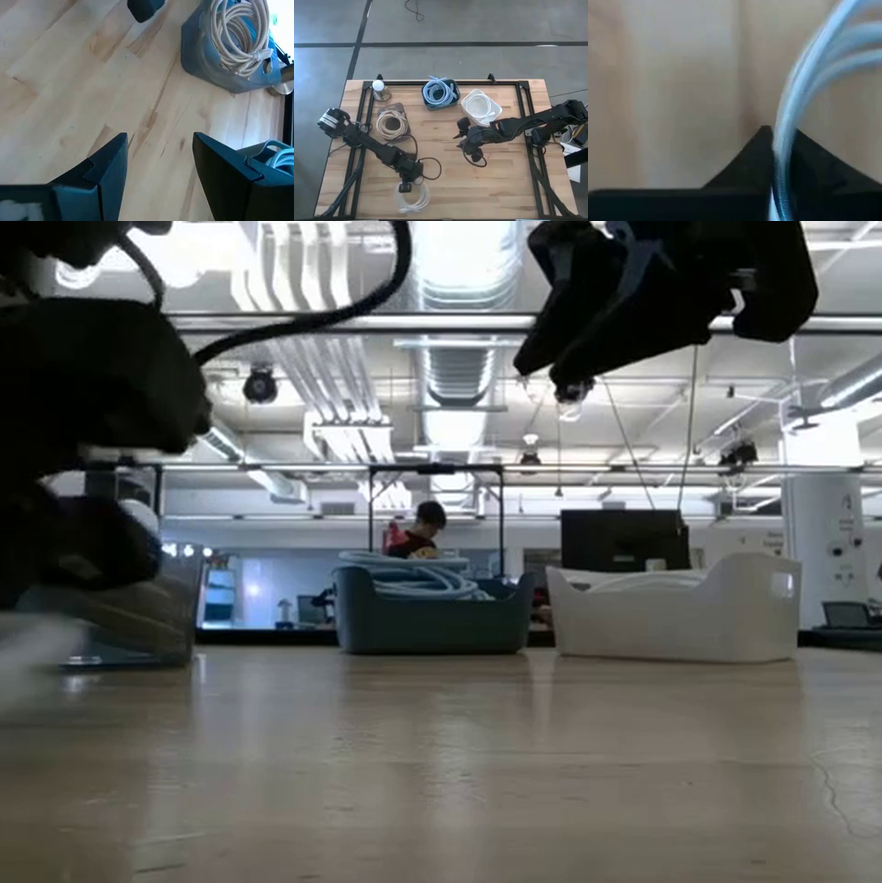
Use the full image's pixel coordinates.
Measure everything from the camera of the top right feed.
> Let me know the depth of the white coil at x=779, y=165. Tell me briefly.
Looking through the camera, the white coil at x=779, y=165 is about 3.4 inches away.
